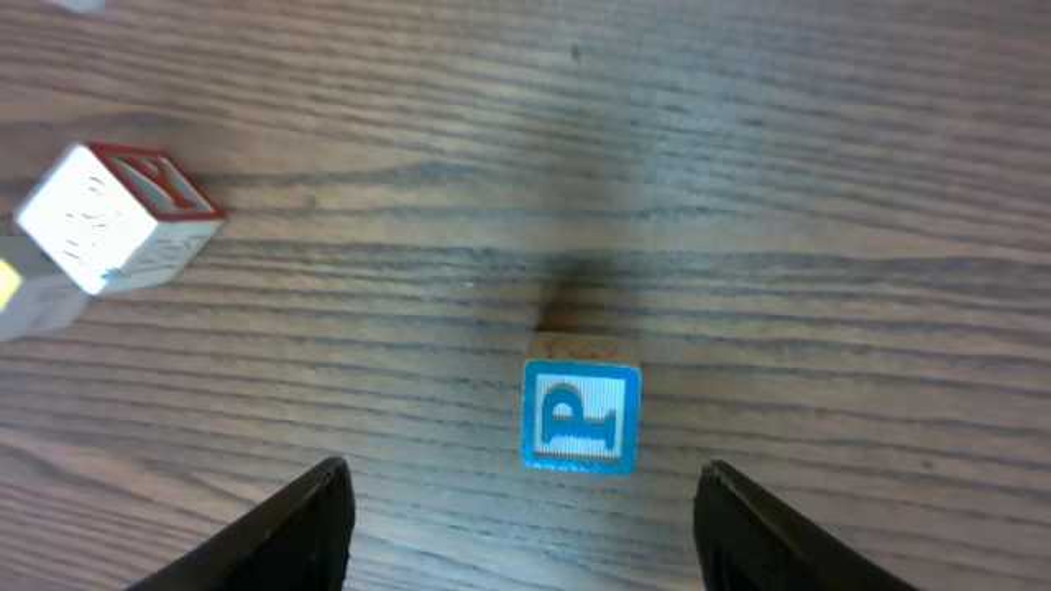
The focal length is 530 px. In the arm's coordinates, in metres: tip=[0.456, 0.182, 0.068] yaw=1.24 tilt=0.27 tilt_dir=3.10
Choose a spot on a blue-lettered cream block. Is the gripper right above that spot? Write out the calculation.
Blue-lettered cream block: pixel (582, 383)
Where the gripper would land: (533, 407)
Gap right in the image ≈ 0.011 m
Gap up in the image ≈ 0.007 m
Image right, in the arm's axes = (cos(yaw), sin(yaw)) = (cos(1.24), sin(1.24)) = (0.325, 0.946)
Image up, in the arm's axes = (-sin(yaw), cos(yaw)) = (-0.946, 0.325)
Move = gap right · image right + gap up · image up = 0.011 · (0.325, 0.946) + 0.007 · (-0.946, 0.325) = (-0.003, 0.013) m
Goal = tip + move = (0.456, 0.182) + (-0.003, 0.013) = (0.453, 0.195) m
Length of the move = √((-0.003)² + 0.013²) = 0.013 m
Lined up (within 0.02 m)? 0.013 < 0.02, so yes
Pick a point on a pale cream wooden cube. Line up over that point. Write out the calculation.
Pale cream wooden cube: pixel (115, 214)
Where the gripper would land: (533, 407)
Gap right in the image ≈ -0.112 m
Gap up in the image ≈ 0.048 m
Image right, in the arm's axes = (cos(yaw), sin(yaw)) = (cos(1.24), sin(1.24)) = (0.325, 0.946)
Image up, in the arm's axes = (-sin(yaw), cos(yaw)) = (-0.946, 0.325)
Move = gap right · image right + gap up · image up = -0.112 · (0.325, 0.946) + 0.048 · (-0.946, 0.325) = (-0.082, -0.090) m
Goal = tip + move = (0.456, 0.182) + (-0.082, -0.090) = (0.374, 0.092) m
Length of the move = √((-0.082)² + (-0.090)²) = 0.122 m
Lined up before the move (within 0.02 m)? 0.122 ≥ 0.02, so no
